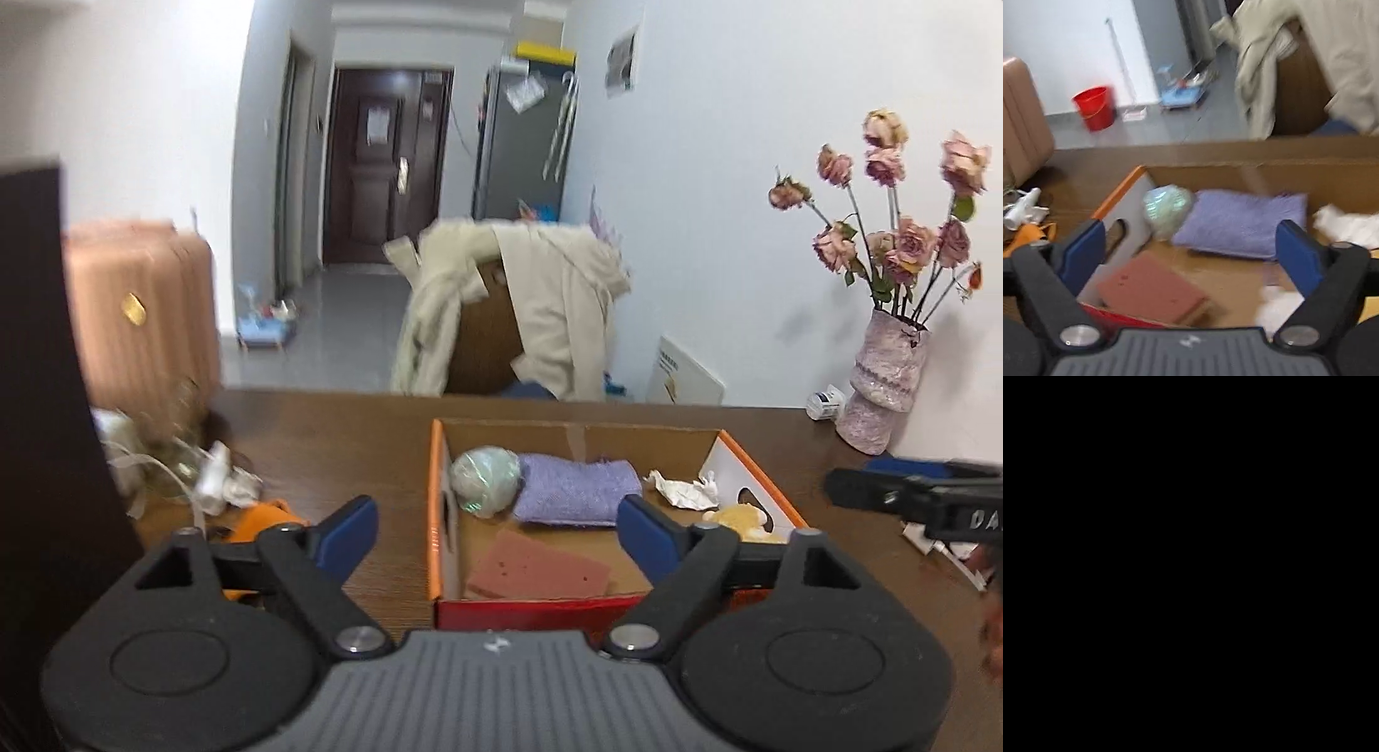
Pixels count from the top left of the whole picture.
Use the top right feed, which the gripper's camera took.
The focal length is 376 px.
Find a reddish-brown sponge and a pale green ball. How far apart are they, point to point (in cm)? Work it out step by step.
Reddish-brown sponge: pixel (1151, 293), depth ~ 32.2 cm
Pale green ball: pixel (1166, 204), depth ~ 42.0 cm
Gap across the image ~ 6.8 cm
Depth gap = 42.0 - 32.2 = 9.8 cm
Distance = sqrt(gap across the image**2 + depth gap**2) = sqrt(6.8**2 + 9.8**2) = 11.9 cm
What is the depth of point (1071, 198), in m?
0.584
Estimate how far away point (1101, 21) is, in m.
2.779
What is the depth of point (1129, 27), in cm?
274.0
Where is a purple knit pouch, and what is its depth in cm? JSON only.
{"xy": [1243, 222], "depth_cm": 38.6}
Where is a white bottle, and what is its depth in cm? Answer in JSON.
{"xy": [1021, 207], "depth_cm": 54.1}
